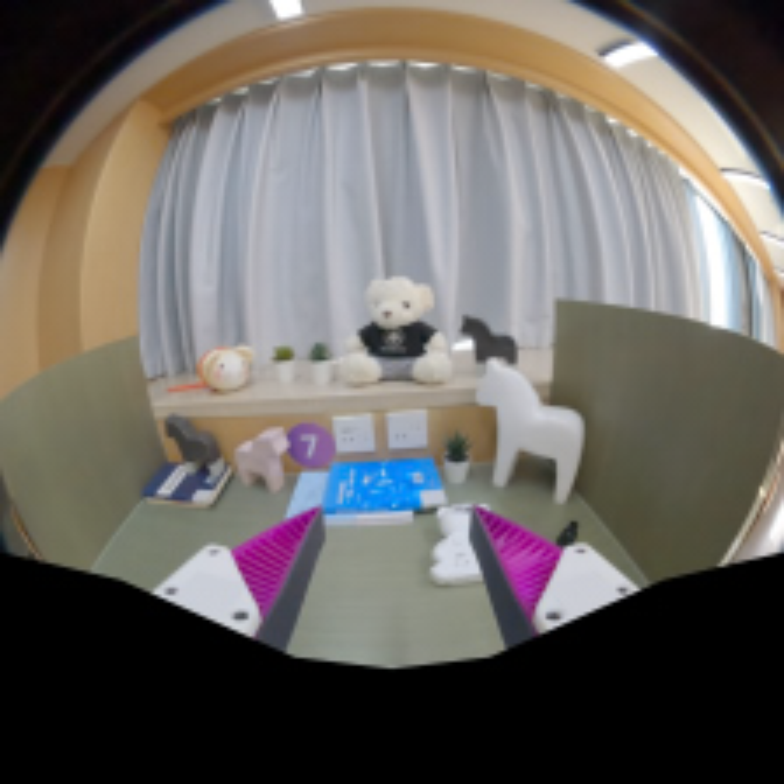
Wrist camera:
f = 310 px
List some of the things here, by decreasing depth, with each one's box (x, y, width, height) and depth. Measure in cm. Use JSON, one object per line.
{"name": "gray curtain", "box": [140, 63, 564, 315], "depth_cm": 91.8}
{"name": "small potted plant", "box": [273, 346, 21, 36], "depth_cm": 75.5}
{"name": "small potted plant", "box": [308, 343, 24, 42], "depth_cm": 71.2}
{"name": "small black object", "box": [462, 315, 56, 53], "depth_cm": 69.1}
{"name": "white plush toy", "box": [340, 276, 112, 109], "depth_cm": 68.7}
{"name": "white bear-shaped object", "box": [196, 346, 60, 46], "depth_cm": 67.2}
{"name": "purple round sign", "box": [287, 424, 49, 45], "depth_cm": 67.1}
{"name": "small potted plant", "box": [444, 430, 28, 53], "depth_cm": 62.5}
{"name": "pink elephant figurine", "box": [234, 427, 56, 67], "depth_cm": 60.3}
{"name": "blue book", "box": [322, 458, 126, 64], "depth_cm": 59.3}
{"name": "small black object", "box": [164, 413, 56, 53], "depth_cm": 58.8}
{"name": "dark blue book", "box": [144, 462, 87, 46], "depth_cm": 58.2}
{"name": "white horse figurine", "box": [476, 360, 108, 144], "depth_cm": 53.9}
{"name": "white plush toy", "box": [430, 504, 53, 80], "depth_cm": 39.5}
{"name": "small black object", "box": [556, 522, 22, 24], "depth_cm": 38.3}

